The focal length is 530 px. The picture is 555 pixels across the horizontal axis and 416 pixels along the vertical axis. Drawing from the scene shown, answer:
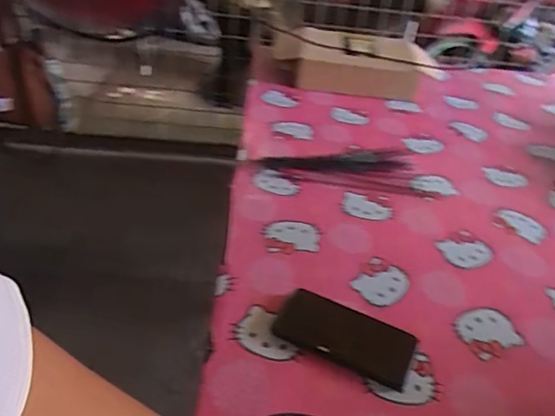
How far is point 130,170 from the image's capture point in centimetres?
158.1

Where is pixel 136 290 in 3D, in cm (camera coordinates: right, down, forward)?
(-46.1, 26.9, 176.4)

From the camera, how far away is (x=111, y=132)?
67.53 inches

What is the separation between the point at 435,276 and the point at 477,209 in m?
0.199

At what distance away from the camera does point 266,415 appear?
53.8cm

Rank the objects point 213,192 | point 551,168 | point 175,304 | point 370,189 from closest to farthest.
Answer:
point 370,189
point 551,168
point 213,192
point 175,304

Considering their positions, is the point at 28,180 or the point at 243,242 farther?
the point at 28,180

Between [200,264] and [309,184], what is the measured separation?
0.814 meters

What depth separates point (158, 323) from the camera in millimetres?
1737

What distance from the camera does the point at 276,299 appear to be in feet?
2.166

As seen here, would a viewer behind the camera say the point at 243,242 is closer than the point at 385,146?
Yes

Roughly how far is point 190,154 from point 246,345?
1092 mm

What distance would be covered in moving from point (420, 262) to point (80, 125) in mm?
1312

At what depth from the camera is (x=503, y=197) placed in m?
0.907

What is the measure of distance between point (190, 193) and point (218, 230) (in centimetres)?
13.5

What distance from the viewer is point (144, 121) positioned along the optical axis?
169.0cm

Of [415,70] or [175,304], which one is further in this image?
[175,304]

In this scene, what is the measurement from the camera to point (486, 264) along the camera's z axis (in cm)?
75.6

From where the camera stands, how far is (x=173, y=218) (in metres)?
1.555

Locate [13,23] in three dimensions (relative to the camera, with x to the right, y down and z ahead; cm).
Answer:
(-67.4, -47.2, 139.7)

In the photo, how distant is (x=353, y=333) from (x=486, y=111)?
2.598 feet

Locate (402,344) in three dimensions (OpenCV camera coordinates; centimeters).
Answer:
(14.8, 16.1, 61.6)

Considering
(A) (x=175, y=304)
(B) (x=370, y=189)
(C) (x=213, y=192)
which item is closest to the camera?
(B) (x=370, y=189)
